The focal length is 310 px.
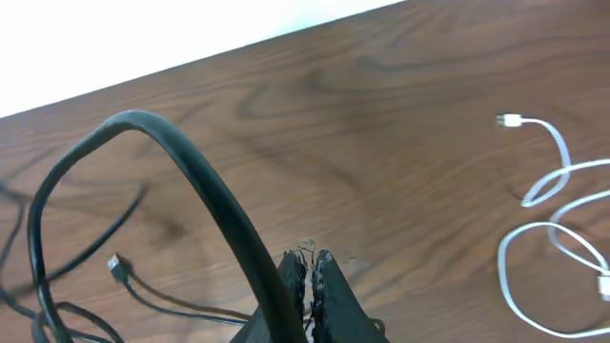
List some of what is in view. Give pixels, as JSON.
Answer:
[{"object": "short white cable", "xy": [567, 156]}]

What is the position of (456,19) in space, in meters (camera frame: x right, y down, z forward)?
(0.203, -0.199, 0.404)

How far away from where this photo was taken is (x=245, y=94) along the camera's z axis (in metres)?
0.40

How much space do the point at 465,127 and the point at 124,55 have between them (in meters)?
0.42

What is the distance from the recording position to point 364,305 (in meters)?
0.33

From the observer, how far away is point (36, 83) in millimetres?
375

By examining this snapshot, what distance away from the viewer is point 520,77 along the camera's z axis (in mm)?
380

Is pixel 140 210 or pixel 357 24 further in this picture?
pixel 357 24

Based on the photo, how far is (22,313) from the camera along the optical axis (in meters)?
0.35

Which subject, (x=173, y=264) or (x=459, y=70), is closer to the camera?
(x=173, y=264)

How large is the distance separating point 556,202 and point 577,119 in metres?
0.11

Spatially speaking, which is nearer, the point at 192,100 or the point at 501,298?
the point at 501,298

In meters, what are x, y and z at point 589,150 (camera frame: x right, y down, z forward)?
(0.332, -0.023, 0.353)

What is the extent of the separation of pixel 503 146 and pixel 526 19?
18.0 centimetres

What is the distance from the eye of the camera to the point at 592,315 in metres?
0.31

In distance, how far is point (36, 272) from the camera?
362 mm

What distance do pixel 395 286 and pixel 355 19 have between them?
0.34 m

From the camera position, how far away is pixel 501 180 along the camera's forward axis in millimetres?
352
